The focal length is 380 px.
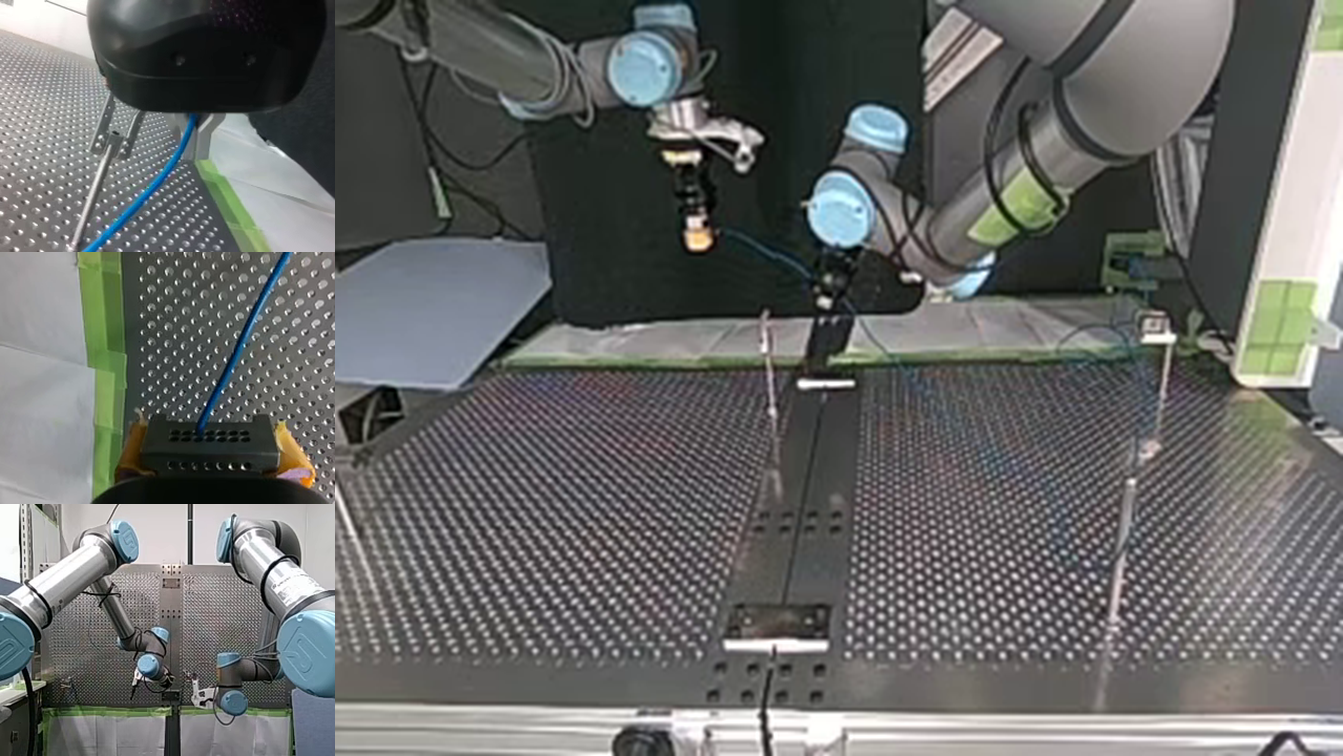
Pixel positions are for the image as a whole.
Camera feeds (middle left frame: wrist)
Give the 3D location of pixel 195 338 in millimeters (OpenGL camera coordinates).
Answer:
(32, 46, -427)

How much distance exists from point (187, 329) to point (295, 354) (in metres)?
0.124

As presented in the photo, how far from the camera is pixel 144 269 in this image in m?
0.414

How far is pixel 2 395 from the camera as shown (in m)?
0.551

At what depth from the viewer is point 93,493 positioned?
22.00 inches

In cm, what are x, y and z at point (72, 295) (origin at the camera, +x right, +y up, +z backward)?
(-11.0, 9.6, -45.2)

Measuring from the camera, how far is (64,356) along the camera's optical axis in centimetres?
48.8

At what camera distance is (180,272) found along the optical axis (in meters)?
0.403

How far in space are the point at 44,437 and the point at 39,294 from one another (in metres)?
0.205

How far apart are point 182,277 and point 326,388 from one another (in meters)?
0.197

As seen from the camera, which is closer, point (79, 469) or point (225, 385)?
point (225, 385)

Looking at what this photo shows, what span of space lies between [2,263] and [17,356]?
0.378ft

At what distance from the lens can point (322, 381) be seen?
400mm

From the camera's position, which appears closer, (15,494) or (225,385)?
(225,385)

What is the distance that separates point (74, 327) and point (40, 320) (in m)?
0.045

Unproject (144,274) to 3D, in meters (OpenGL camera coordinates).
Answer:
(-0.025, 0.113, -0.416)

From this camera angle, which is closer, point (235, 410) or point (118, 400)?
point (235, 410)

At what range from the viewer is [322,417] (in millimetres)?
414

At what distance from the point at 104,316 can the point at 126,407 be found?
0.116 meters

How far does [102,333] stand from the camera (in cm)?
45.8

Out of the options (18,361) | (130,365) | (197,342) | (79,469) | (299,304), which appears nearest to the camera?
(299,304)

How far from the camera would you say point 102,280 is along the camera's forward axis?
43.3 centimetres

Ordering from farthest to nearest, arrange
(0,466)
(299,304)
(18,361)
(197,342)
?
(0,466)
(18,361)
(197,342)
(299,304)
